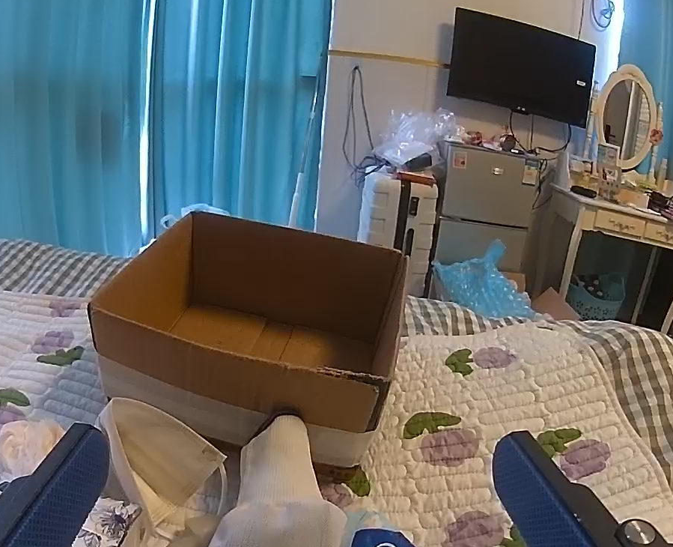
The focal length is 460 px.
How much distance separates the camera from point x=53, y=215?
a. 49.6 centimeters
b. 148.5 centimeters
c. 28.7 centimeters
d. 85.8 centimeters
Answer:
b.
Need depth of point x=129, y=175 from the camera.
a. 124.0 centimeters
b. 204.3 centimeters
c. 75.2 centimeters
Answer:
b.
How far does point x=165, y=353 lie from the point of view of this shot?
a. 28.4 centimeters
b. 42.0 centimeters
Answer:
a.
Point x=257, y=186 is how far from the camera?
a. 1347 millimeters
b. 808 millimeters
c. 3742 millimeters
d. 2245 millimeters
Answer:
d.
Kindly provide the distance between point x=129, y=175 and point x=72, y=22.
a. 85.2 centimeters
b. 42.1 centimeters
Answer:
a.
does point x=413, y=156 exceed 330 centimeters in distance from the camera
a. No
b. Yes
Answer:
a.
